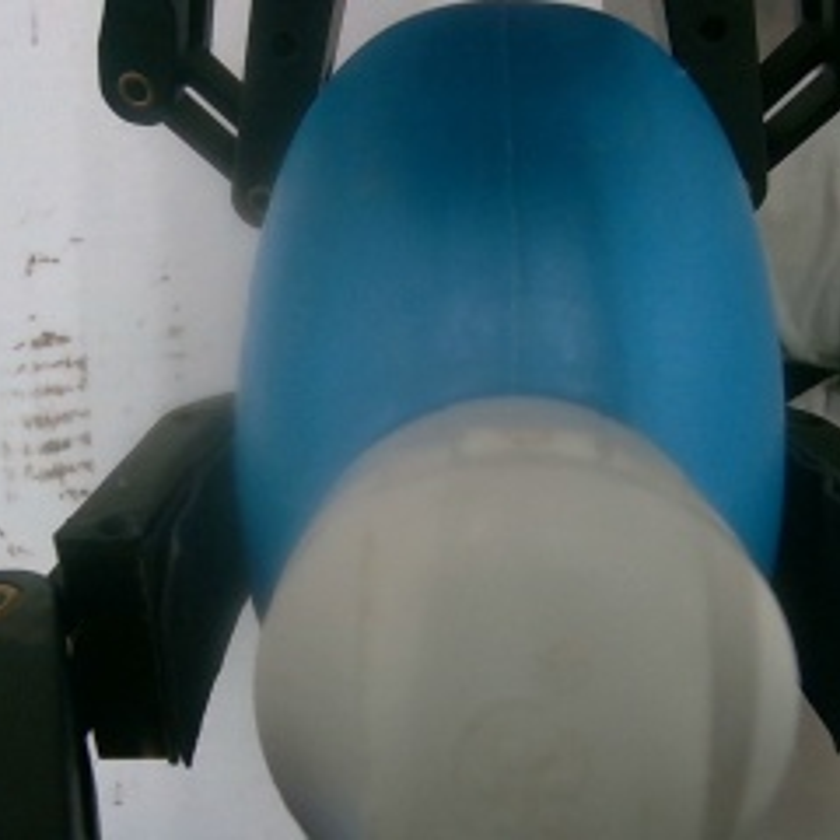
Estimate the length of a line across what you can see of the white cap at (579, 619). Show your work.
Physical size ≈ 4.1 cm
Endpoints: (267, 619), (782, 619)
Apparent size = 782 - 267 = 515 px
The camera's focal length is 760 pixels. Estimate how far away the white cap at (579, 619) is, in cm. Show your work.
Depth = focal length · physical size / apparent size = 760 · 4.1 / 515 = 6.1 cm
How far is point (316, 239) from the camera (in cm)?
7.7
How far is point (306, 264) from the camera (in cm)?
7.7
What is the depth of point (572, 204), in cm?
7.2
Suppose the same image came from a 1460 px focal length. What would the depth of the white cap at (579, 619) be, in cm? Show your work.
Depth = focal length · physical size / apparent size = 1460 · 4.1 / 515 = 11.6 cm
